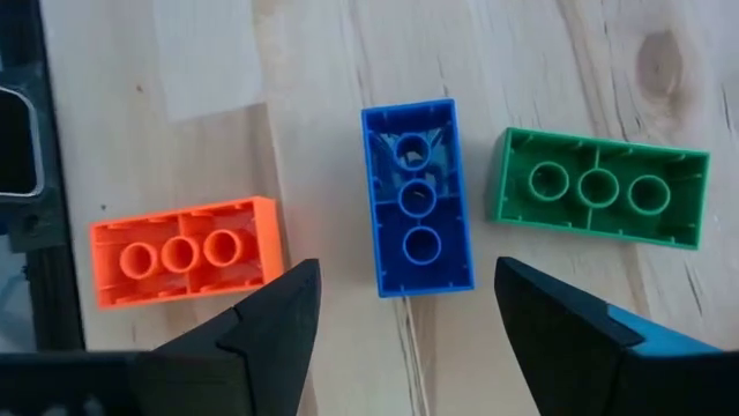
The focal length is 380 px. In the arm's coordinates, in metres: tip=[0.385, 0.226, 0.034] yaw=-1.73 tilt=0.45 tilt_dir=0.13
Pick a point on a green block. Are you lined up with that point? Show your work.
Green block: at (601, 188)
Going straight down, the gripper lands at: (415, 267)
Offset right in the picture: about 0.061 m
Offset up in the picture: about 0.027 m
Picture right, in the arm's axes = (cos(yaw), sin(yaw)) = (cos(-1.73), sin(-1.73)) = (-0.159, -0.987)
Picture up, in the arm's axes = (-sin(yaw), cos(yaw)) = (0.987, -0.159)
Move = offset right * picture right + offset up * picture up = 0.061 * (-0.159, -0.987) + 0.027 * (0.987, -0.159) = (0.017, -0.065) m
Goal = tip + move = (0.385, 0.226) + (0.017, -0.065) = (0.402, 0.161) m
Distance to move = sqrt(0.017^2 + (-0.065)^2) = 0.067 m
Lined up (within 0.02 m)? 0.067 >= 0.02, so no
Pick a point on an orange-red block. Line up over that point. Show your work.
Orange-red block: at (185, 251)
Going straight down, the gripper lands at: (415, 267)
Offset right in the picture: about -0.084 m
Offset up in the picture: about 0.005 m
Picture right, in the arm's axes = (cos(yaw), sin(yaw)) = (cos(-1.73), sin(-1.73)) = (-0.159, -0.987)
Picture up, in the arm's axes = (-sin(yaw), cos(yaw)) = (0.987, -0.159)
Move = offset right * picture right + offset up * picture up = -0.084 * (-0.159, -0.987) + 0.005 * (0.987, -0.159) = (0.018, 0.082) m
Goal = tip + move = (0.385, 0.226) + (0.018, 0.082) = (0.403, 0.308) m
Distance to move = sqrt(0.018^2 + 0.082^2) = 0.084 m
Already lined up (within 0.02 m)? 0.084 >= 0.02, so no
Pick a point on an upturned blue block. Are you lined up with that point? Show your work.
Upturned blue block: at (416, 197)
Going straight down, the gripper lands at: (415, 267)
Offset right in the picture: about 0.000 m
Offset up in the picture: about 0.024 m
Picture right, in the arm's axes = (cos(yaw), sin(yaw)) = (cos(-1.73), sin(-1.73)) = (-0.159, -0.987)
Picture up, in the arm's axes = (-sin(yaw), cos(yaw)) = (0.987, -0.159)
Move = offset right * picture right + offset up * picture up = 0.000 * (-0.159, -0.987) + 0.024 * (0.987, -0.159) = (0.024, -0.004) m
Goal = tip + move = (0.385, 0.226) + (0.024, -0.004) = (0.409, 0.222) m
Distance to move = sqrt(0.024^2 + (-0.004)^2) = 0.024 m
Lined up (within 0.02 m)? 0.024 >= 0.02, so no
